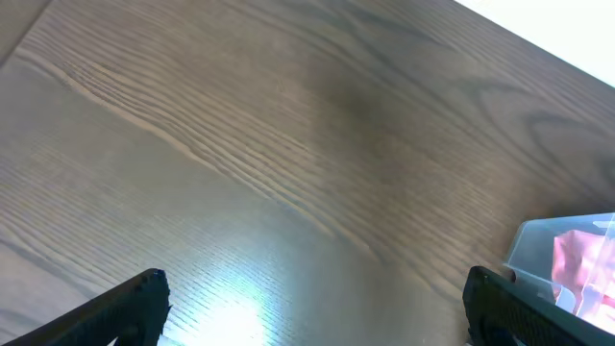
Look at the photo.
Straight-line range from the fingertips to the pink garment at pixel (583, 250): 0.367 meters.
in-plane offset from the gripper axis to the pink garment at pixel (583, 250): Right: 0.286 meters, down: 0.140 meters.
